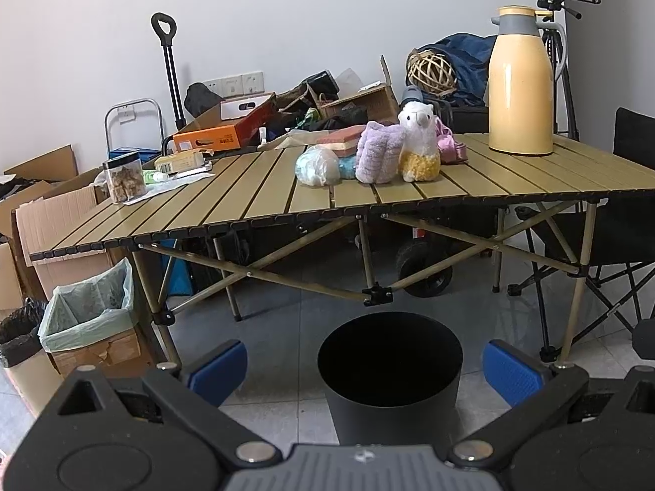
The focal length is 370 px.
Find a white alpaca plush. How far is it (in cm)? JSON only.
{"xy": [419, 162], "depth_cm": 51.9}
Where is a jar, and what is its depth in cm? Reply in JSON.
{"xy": [123, 171], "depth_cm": 63.2}
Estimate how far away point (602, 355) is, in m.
0.814
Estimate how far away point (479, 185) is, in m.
0.516
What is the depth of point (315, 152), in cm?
54.2
